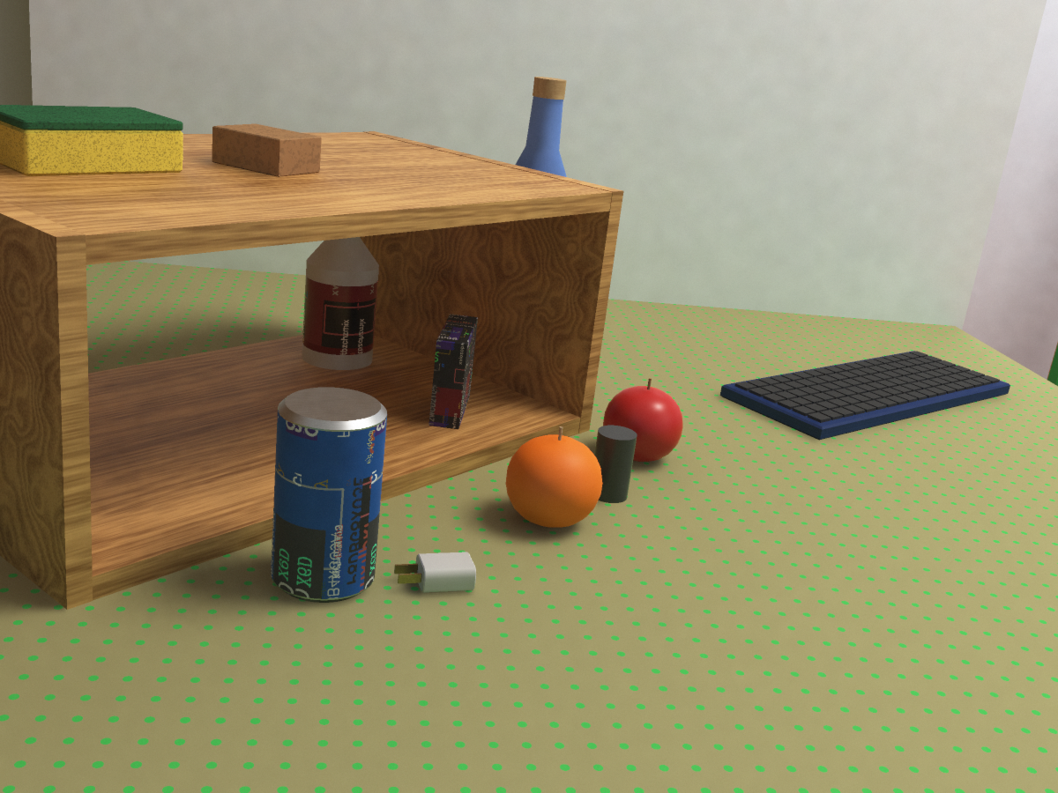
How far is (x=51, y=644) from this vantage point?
24.22 inches

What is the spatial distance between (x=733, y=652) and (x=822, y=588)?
126mm

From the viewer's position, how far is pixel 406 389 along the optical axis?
102.3 centimetres

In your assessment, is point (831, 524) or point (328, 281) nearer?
point (831, 524)

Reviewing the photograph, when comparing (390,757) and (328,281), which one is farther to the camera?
(328,281)

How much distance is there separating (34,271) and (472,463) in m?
0.40

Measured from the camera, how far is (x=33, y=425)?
2.074 feet

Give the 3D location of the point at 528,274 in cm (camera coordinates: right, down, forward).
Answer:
(0.0, -11.2, 101.6)

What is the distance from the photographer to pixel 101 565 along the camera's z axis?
670mm

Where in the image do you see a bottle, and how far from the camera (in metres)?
(339, 305), 1.031 metres

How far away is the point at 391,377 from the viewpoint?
105.0cm

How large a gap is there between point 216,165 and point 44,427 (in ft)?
0.96

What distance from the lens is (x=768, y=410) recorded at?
1113 millimetres

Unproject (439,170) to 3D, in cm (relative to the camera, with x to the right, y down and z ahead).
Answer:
(-7.6, -19.3, 94.2)

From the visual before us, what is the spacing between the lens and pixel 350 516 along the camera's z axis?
670mm

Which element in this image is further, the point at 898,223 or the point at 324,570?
the point at 898,223

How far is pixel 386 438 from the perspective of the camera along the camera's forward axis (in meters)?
0.91

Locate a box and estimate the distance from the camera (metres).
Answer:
[266, 150], 0.820 metres

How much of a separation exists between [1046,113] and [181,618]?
3.44m
